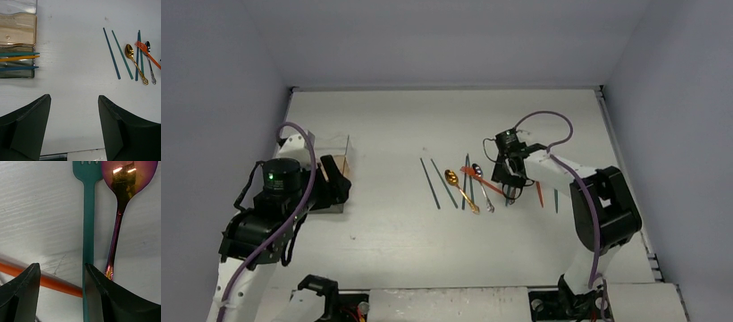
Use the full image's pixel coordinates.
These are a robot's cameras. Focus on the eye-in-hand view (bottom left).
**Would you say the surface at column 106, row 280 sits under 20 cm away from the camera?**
Yes.

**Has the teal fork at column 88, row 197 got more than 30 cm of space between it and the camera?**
No.

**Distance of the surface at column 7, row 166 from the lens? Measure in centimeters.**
13.3 cm.

